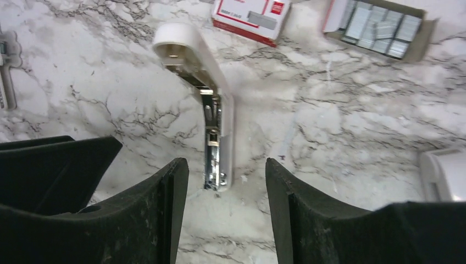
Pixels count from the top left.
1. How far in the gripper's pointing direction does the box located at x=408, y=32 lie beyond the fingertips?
10.8 centimeters.
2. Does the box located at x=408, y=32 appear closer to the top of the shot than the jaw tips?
Yes.
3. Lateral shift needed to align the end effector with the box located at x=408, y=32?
Right 15.0 centimeters.
